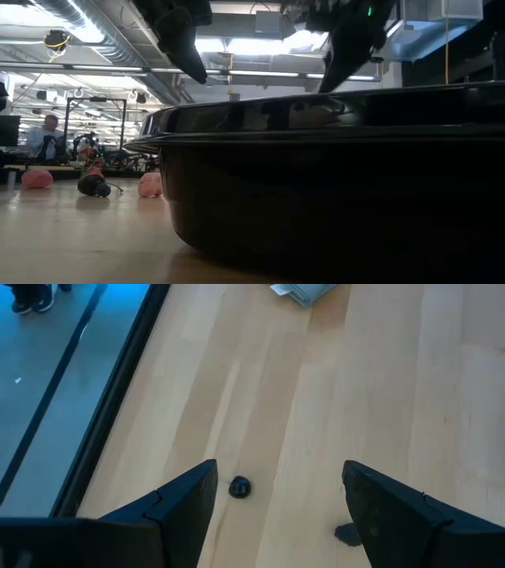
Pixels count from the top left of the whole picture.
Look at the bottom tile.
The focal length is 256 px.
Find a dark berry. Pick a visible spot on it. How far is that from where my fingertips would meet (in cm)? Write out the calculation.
Where the fingertips would meet: at (278, 473), depth ≈ 11.0 cm
Dark berry: at (238, 488), depth ≈ 28.8 cm
Forward = object depth - fingertip depth = 28.8 - 11.0 = 17.8 cm
Right of the fingertips ≈ -2.8 cm
Down from the fingertips ≈ 4.8 cm
Total distance = √(forward² + right² + down²) = √(17.8² + (-2.8)² + 4.8²) = 18.6 cm
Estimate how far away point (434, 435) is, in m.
0.288
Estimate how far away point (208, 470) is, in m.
0.096
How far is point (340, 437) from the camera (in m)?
0.304
